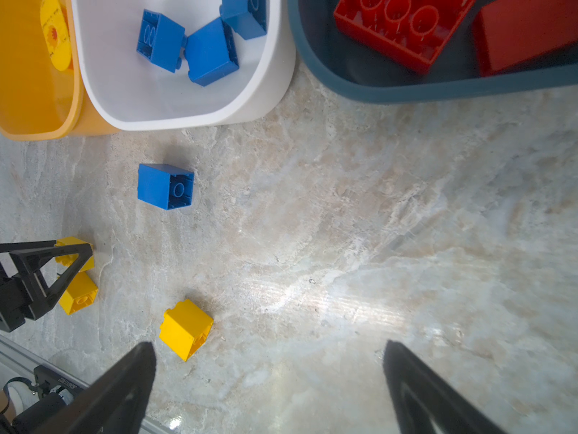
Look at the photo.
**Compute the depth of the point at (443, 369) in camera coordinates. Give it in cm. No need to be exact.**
19 centimetres

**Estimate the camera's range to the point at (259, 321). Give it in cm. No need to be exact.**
23 centimetres

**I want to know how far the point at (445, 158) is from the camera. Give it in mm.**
165 millimetres

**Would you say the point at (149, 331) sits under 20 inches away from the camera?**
Yes

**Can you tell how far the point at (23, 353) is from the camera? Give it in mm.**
438 millimetres

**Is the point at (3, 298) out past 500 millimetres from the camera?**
No

